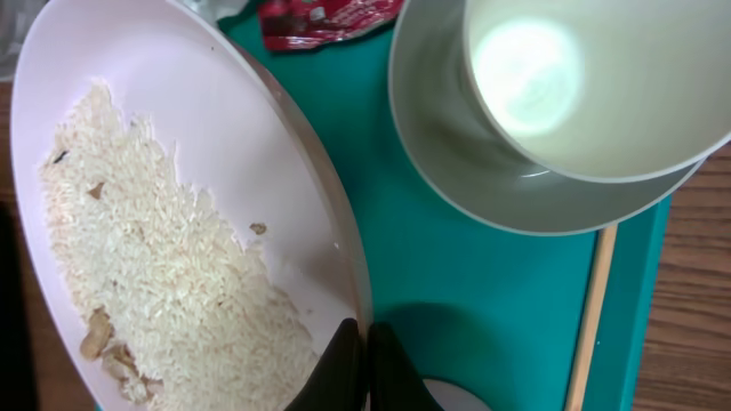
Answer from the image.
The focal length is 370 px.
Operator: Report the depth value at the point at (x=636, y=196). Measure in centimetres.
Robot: 13.4 centimetres from the camera.
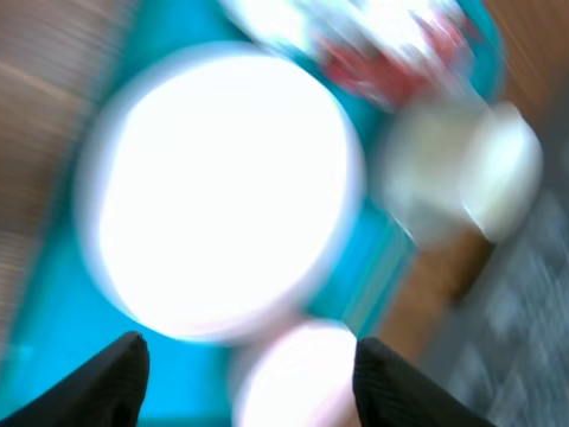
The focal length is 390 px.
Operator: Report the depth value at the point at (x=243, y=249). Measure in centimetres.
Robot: 27.2 centimetres from the camera.
